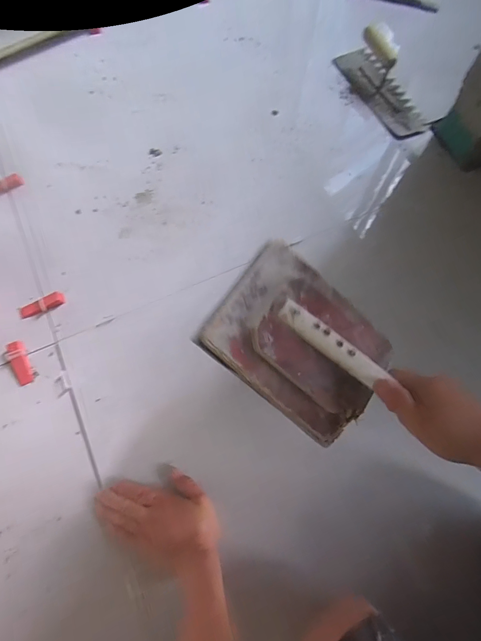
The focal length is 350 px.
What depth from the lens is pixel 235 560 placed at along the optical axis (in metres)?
0.516

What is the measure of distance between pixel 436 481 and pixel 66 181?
83.0 cm

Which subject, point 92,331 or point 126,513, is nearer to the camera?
point 126,513

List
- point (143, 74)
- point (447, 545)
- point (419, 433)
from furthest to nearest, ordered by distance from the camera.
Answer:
point (143, 74)
point (447, 545)
point (419, 433)

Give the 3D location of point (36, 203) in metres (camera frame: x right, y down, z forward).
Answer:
(-0.399, -0.229, 0.679)

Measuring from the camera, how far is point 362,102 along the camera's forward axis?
0.790 metres

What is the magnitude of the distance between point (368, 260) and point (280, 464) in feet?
2.852

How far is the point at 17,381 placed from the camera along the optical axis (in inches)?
22.15

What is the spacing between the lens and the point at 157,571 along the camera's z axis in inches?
18.08

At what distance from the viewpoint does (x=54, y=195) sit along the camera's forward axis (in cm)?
68.4

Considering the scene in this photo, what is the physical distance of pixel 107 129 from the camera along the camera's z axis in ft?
2.469

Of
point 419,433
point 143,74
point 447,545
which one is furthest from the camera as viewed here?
point 143,74

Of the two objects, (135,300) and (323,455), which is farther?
(135,300)

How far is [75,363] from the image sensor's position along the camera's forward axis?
0.572 meters

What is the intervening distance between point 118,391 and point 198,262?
0.270 meters

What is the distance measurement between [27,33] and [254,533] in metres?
1.200

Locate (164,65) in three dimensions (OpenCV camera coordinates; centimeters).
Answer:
(-18.0, -60.5, 82.3)

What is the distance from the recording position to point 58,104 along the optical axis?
769 mm

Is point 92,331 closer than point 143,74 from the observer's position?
Yes

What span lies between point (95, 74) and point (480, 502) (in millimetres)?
1121

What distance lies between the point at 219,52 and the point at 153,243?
54.2 cm

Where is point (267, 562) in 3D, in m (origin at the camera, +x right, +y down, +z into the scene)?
(0.041, 0.361, 0.516)

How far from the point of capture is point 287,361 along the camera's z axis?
1.272 ft
